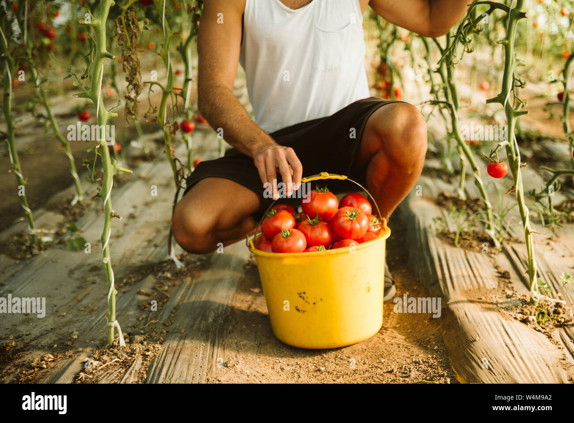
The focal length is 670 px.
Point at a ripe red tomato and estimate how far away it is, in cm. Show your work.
Position in the image: (319, 204)
Edges: (301, 201), (338, 206)
Apparent size = sqrt((338 - 301)**2 + (206 - 201)**2) = 37 px
Real size ~ 8.1 cm
Distance from the camera = focal length * real size / apparent size = 670 * 8.1 / 37 = 146.7 cm
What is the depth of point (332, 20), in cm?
161.3
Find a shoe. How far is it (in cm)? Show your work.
Position in the image: (388, 285)
Edges: (386, 261), (388, 299)
Apparent size = sqrt((388 - 386)**2 + (299 - 261)**2) = 38 px
Real size ~ 9.3 cm
Distance from the camera = focal length * real size / apparent size = 670 * 9.3 / 38 = 164.0 cm
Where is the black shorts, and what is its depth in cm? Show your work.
Position in the image: (307, 147)
Edges: (185, 188), (397, 100)
Apparent size = sqrt((397 - 185)**2 + (188 - 100)**2) = 230 px
Real size ~ 54.7 cm
Distance from the camera = focal length * real size / apparent size = 670 * 54.7 / 230 = 159.3 cm
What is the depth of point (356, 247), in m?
1.358
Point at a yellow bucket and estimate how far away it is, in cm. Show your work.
Position in the image: (324, 290)
Edges: (269, 316), (383, 264)
Apparent size = sqrt((383 - 269)**2 + (316 - 264)**2) = 125 px
Real size ~ 26.3 cm
Distance from the camera = focal length * real size / apparent size = 670 * 26.3 / 125 = 141.0 cm
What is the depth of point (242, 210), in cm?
159.7
